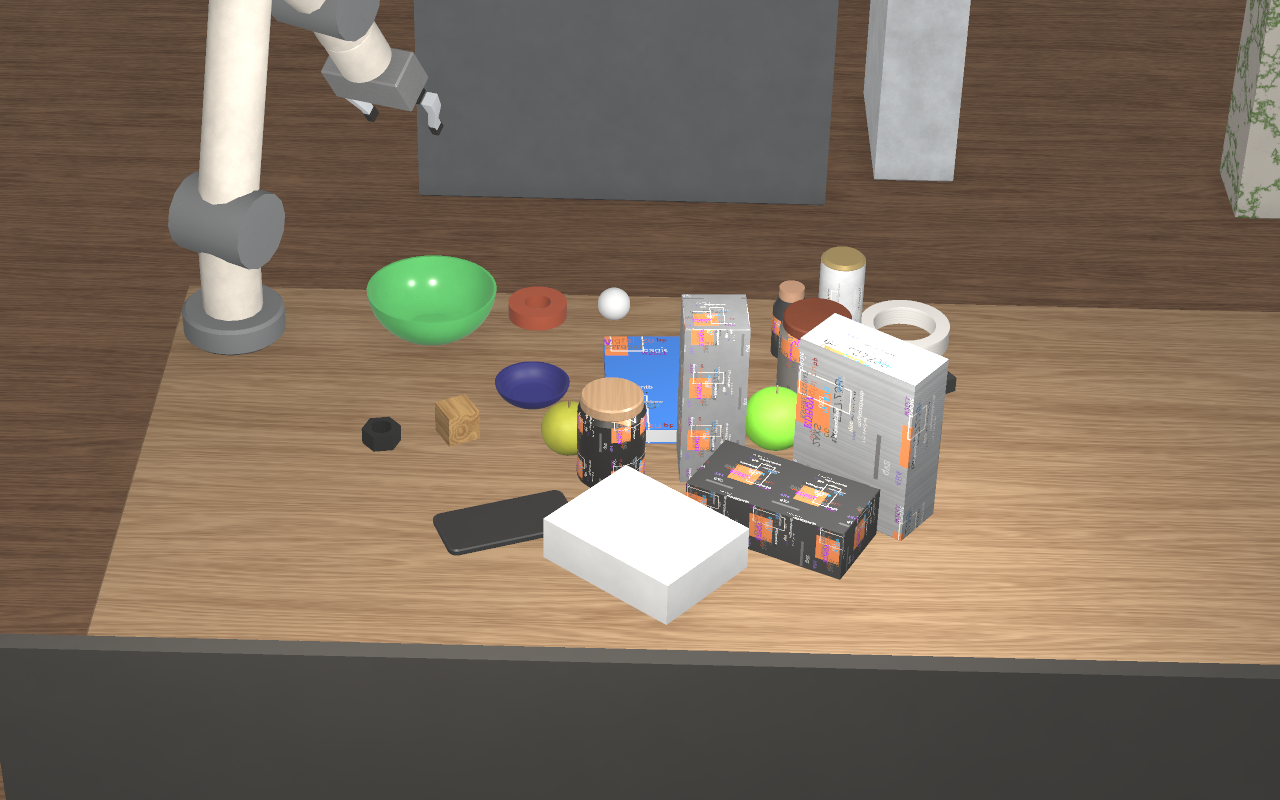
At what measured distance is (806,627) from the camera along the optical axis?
2.799m

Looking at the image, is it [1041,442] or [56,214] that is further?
[56,214]

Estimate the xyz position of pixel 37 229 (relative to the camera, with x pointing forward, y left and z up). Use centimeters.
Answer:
(507.3, 113.7, 32.2)

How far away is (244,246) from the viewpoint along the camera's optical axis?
3126 millimetres

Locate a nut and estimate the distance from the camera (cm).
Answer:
(381, 434), 304.0 cm

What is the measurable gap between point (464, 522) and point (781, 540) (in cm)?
34.6

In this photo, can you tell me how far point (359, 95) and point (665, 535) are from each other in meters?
0.843

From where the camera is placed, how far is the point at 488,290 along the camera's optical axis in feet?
10.699

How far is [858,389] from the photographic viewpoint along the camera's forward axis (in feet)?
9.399

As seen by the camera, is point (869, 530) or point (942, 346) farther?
point (942, 346)

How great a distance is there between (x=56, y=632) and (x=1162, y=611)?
190.4cm

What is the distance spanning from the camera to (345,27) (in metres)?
3.195

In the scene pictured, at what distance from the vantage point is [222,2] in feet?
9.943

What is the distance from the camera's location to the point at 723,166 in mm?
5162

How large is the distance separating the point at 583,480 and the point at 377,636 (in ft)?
1.113

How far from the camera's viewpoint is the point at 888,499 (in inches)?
114.52

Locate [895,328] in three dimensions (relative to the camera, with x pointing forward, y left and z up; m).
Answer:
(3.287, -0.312, 0.087)

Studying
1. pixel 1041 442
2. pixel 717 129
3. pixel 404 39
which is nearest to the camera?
pixel 1041 442
